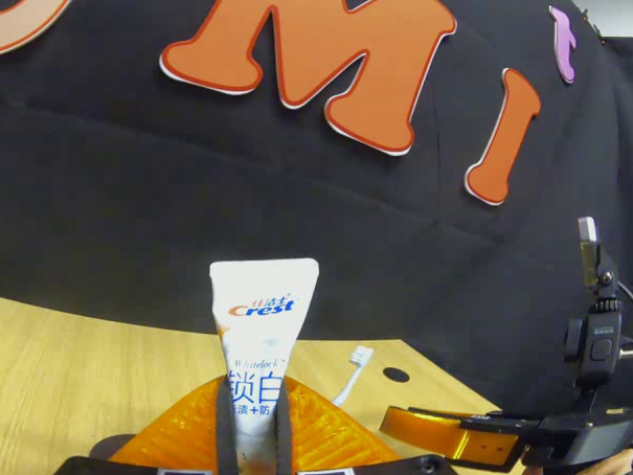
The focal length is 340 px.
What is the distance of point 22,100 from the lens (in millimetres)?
247

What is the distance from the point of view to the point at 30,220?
318 millimetres

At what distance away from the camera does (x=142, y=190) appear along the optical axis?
371 mm

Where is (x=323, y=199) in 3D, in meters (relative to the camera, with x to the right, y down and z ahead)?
(0.011, -0.062, 0.481)

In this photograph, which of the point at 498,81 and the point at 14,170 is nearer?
the point at 14,170

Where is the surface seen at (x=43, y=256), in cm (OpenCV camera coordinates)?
(-37.2, 3.2, 34.8)

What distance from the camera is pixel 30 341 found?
0.31 meters

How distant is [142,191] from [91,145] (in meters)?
0.09

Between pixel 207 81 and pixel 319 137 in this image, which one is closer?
pixel 207 81

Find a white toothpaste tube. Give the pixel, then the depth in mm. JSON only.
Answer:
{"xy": [262, 320], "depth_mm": 117}

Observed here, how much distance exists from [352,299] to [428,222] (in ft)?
0.68

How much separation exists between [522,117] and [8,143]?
0.88m

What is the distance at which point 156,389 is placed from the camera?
1.169 feet

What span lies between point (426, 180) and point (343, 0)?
0.34 metres

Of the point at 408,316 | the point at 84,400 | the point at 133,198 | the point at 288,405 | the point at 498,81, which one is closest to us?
the point at 288,405

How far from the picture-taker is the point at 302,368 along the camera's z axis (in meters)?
0.53

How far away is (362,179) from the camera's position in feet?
1.61

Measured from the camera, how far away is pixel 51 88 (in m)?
0.26
